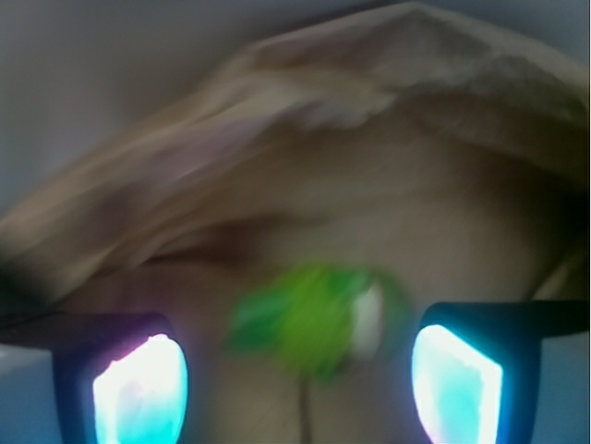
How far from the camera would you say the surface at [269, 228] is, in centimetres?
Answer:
approx. 15.1 cm
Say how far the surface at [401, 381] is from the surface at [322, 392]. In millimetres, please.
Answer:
approx. 36 mm
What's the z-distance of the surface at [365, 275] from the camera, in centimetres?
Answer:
approx. 14.1 cm
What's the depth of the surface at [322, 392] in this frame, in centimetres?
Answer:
approx. 14.1 cm
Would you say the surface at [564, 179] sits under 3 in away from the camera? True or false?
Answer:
false
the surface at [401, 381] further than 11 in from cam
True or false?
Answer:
false
